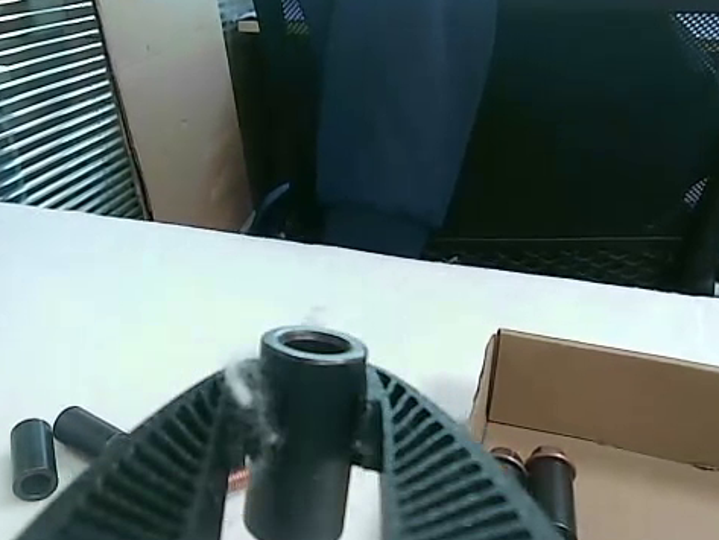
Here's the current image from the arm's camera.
I need the actual distance from the upright black sleeve seen at (310,429) to the box wall seen at (616,393), not the on-screen one. [centimeters]
Answer: 20.8
I need to know: is the box wall seen at (616,393) over 56 cm from the camera?
Answer: no
the upright black sleeve seen at (310,429) further from lens than the dark chair seen at (497,90)
Answer: no
i need the depth for the point at (72,231)
[centimeters]
Answer: 49.9
Could you check which is nearer to the camera, the point at (213,32) or the point at (399,230)?
Answer: point at (399,230)
Roughly how far is the dark chair seen at (497,90) from the point at (72,231) in the actual scene (centimeters)?
Answer: 33.4
What's the z-distance of the point at (114,52) from the camera (centimeters)?
Answer: 109.0
